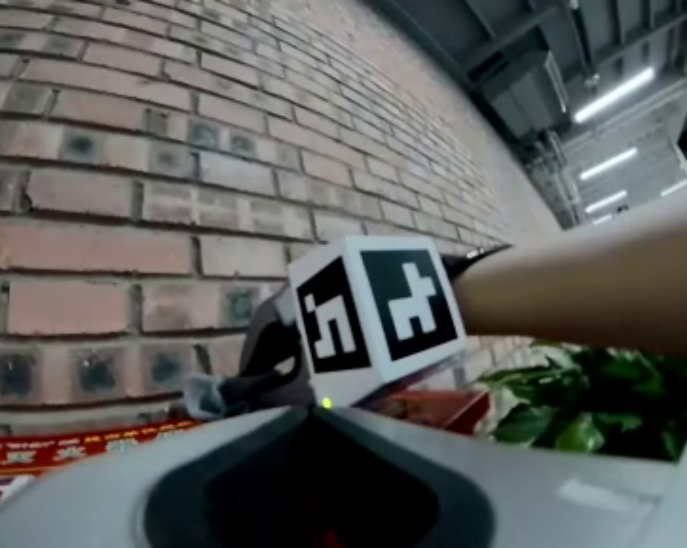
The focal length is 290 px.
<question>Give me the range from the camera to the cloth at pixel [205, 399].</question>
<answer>21.8 centimeters.</answer>
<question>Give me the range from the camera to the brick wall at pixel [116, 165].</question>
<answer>24.4 centimeters.</answer>
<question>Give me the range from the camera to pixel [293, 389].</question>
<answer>20.7 centimeters.</answer>
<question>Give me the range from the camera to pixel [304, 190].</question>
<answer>43.9 centimeters.</answer>
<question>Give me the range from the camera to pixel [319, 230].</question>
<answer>43.6 centimeters.</answer>
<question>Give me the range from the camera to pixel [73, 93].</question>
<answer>21.7 centimeters.</answer>
